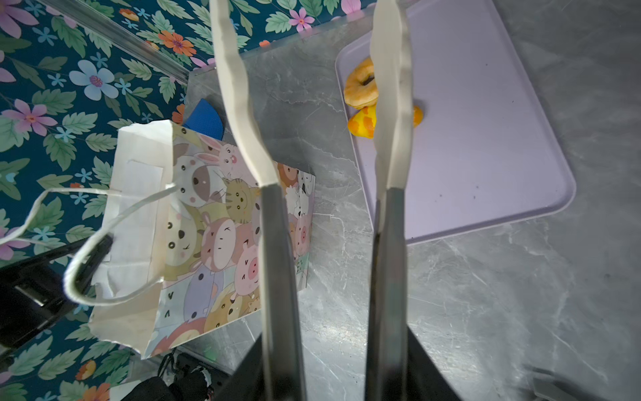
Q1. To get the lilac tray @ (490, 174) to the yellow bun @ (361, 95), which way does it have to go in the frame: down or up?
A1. Up

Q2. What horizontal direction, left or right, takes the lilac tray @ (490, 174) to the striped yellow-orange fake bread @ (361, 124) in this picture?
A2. Left

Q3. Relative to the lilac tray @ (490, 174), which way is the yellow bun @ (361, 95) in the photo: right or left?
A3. Left

